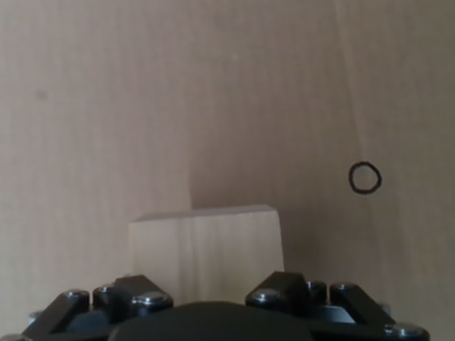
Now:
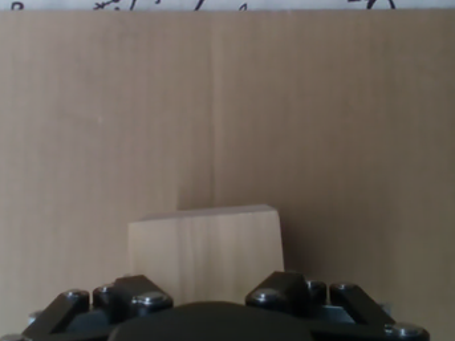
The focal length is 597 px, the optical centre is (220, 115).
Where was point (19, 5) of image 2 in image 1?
out of view
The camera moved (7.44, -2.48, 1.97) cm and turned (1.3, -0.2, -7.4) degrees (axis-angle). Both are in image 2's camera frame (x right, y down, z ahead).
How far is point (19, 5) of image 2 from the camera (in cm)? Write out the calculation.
In image 1: out of view, so can't triangulate
Depth by eye ≈ 32.4 cm
